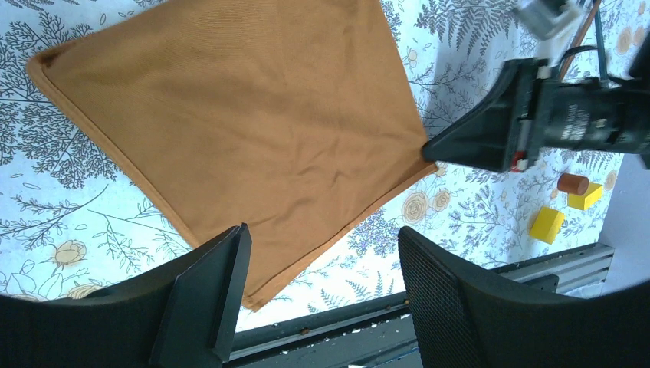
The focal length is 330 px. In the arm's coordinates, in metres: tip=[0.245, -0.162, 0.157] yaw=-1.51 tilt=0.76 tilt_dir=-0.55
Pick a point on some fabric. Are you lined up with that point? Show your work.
Fabric: pixel (238, 82)
Where the gripper would land if lowered vertically: (239, 168)
Gap right in the image ≈ 0.003 m
Gap up in the image ≈ 0.069 m
Image right, in the arm's axes = (cos(yaw), sin(yaw)) = (cos(-1.51), sin(-1.51)) = (0.061, -0.998)
Image up, in the arm's axes = (-sin(yaw), cos(yaw)) = (0.998, 0.061)
Move = gap right · image right + gap up · image up = 0.003 · (0.061, -0.998) + 0.069 · (0.998, 0.061) = (0.069, 0.001) m
New position = tip + move = (0.245, -0.162) + (0.069, 0.001) = (0.314, -0.161) m
Length of the move = √(0.069² + 0.001²) = 0.069 m
Lined up (within 0.02 m)? 0.069 ≥ 0.02, so no
